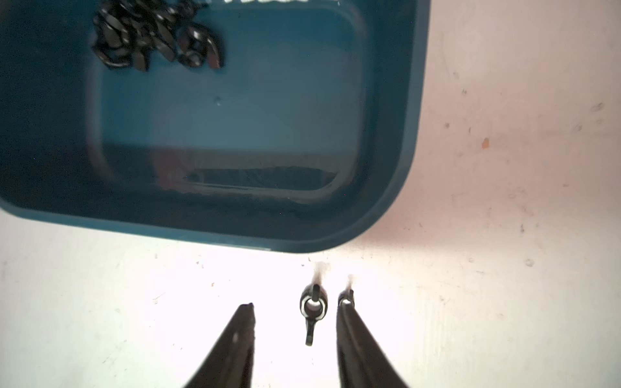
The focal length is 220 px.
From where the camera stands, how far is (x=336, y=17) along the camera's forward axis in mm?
153

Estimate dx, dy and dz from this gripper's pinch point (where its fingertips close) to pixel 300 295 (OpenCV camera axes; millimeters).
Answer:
(0, 22, 71)

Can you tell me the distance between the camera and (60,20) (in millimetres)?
157

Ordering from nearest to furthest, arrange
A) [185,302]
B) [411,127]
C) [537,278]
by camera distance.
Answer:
[411,127] → [537,278] → [185,302]

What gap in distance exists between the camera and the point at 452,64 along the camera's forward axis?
14.6 cm

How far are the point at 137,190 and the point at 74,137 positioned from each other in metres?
0.060

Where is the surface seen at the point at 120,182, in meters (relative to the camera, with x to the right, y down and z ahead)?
(-0.148, -0.009, 0.180)

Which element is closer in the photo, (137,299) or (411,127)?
(411,127)

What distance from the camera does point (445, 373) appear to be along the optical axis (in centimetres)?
15.3

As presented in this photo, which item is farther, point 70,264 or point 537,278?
point 70,264

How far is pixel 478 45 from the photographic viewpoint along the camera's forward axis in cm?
14.3

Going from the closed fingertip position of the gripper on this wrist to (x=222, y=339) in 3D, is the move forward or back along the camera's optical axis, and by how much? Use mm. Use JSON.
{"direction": "back", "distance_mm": 23}

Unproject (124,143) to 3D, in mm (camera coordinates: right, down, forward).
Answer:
(-146, -39, 181)

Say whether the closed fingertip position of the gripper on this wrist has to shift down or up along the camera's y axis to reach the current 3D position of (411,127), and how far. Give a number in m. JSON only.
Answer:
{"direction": "up", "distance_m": 0.077}

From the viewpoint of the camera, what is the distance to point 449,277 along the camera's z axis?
0.495 feet

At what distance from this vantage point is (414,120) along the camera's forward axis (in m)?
0.090

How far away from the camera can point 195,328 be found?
0.180m

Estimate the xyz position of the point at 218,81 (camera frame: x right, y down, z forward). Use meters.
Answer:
(-0.063, -0.081, 0.168)

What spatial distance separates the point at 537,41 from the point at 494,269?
140mm

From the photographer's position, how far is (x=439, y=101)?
0.148 m

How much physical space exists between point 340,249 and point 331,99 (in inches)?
4.00

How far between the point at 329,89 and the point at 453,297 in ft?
0.530

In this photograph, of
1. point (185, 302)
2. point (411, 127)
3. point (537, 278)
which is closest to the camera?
point (411, 127)

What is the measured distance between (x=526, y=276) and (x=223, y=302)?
21.6cm

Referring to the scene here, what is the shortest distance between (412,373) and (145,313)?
0.716 ft

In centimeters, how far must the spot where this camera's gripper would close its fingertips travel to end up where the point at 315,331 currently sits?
8.6
